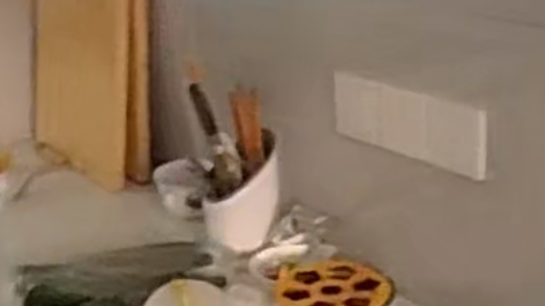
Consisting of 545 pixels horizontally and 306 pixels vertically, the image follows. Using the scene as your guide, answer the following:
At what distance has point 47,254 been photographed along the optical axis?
5.784ft

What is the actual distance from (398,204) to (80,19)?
0.848m

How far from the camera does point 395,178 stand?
1356 millimetres

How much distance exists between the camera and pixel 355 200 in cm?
141.8

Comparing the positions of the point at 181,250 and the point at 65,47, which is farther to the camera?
the point at 65,47

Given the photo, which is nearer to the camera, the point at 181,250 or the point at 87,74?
the point at 181,250

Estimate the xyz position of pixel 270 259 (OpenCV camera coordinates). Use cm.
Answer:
(-0.4, 15.4, 141.4)

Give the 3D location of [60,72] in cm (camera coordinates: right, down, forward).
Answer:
(-44.0, -16.8, 199.4)

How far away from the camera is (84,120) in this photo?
6.512 feet

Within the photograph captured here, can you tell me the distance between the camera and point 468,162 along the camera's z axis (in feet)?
3.891

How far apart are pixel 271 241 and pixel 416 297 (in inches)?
8.58

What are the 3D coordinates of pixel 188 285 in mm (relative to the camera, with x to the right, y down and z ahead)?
(-99, 155, 1139)

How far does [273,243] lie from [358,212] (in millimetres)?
129

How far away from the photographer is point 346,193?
1428mm

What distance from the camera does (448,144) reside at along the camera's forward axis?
3.933 ft

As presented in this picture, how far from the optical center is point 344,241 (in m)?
1.435

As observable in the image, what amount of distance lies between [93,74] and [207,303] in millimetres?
941

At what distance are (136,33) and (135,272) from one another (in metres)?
0.514

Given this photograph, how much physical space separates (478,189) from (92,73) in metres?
0.994

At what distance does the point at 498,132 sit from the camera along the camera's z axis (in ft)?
3.773
